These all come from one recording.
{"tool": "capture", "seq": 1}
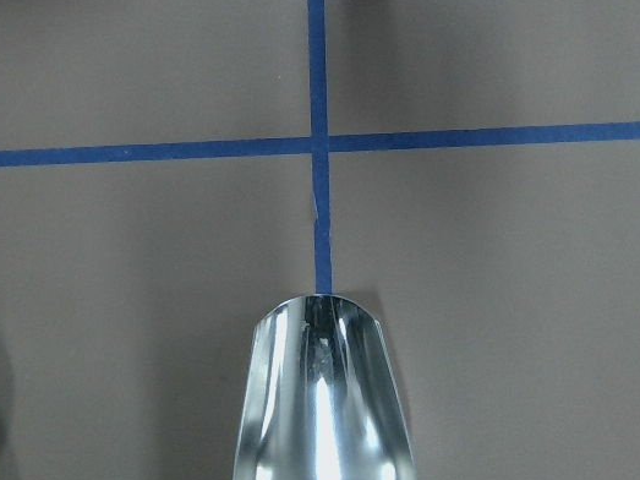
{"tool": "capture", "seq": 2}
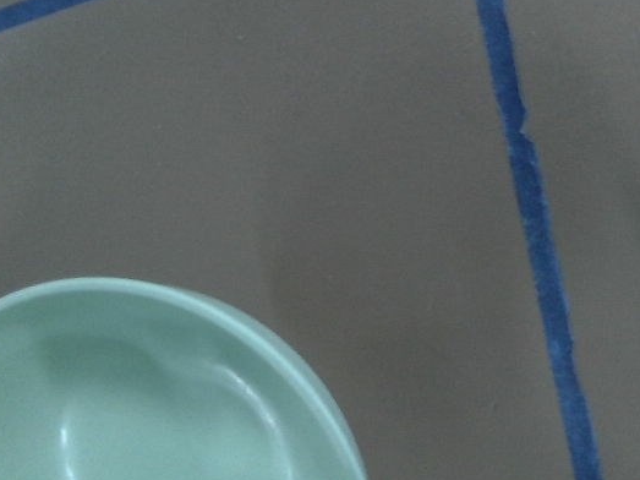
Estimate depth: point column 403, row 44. 218 mm
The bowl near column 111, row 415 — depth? 206 mm
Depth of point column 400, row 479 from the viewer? 234 mm
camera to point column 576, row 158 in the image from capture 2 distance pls 207 mm
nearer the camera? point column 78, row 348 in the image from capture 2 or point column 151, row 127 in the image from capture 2 point column 78, row 348 in the image from capture 2
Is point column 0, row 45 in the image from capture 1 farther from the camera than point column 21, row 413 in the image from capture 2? yep
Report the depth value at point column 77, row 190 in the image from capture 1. 352 mm
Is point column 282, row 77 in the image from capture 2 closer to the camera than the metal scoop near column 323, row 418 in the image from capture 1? yep
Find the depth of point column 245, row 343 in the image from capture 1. 349 mm
